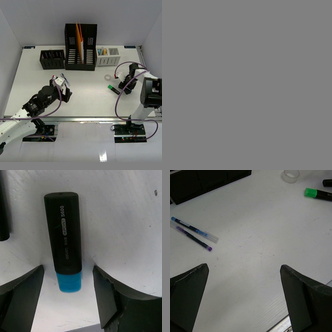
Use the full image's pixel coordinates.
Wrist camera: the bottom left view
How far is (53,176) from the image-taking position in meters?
0.09

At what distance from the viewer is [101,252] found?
0.442 feet

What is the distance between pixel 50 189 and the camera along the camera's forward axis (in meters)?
0.09

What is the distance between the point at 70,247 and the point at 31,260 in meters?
0.05

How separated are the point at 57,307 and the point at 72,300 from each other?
0.03 metres

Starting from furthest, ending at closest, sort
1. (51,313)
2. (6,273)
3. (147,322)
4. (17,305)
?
(51,313), (6,273), (17,305), (147,322)

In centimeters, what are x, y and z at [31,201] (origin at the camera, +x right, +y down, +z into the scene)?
(-3.7, -3.8, 9.8)

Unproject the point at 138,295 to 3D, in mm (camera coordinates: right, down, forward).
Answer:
(30, 23, 70)

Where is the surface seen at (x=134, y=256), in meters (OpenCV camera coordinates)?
(0.056, 0.005, 0.140)

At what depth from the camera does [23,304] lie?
87 mm

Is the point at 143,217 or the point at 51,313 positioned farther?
the point at 51,313

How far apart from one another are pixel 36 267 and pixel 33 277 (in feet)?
0.08

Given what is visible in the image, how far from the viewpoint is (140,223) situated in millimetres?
114

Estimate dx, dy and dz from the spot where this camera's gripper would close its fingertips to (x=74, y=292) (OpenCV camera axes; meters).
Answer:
(0.007, 0.028, 0.001)

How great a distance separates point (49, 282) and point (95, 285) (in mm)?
65

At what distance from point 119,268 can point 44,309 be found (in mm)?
144

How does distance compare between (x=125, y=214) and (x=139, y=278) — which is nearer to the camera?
(x=125, y=214)

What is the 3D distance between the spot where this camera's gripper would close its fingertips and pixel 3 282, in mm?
89

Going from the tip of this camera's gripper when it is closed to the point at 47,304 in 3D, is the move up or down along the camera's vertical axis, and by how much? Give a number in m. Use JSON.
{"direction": "down", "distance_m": 0.064}

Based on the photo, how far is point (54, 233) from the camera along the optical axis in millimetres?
103

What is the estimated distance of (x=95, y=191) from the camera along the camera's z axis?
0.10m

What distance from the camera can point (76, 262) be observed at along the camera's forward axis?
12.3cm

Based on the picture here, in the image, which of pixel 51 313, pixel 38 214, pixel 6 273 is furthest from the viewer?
pixel 51 313

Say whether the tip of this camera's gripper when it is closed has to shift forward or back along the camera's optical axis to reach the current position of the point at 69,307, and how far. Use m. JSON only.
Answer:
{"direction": "forward", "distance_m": 0.063}

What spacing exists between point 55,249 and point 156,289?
0.15 meters

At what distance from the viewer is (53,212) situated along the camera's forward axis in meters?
0.09
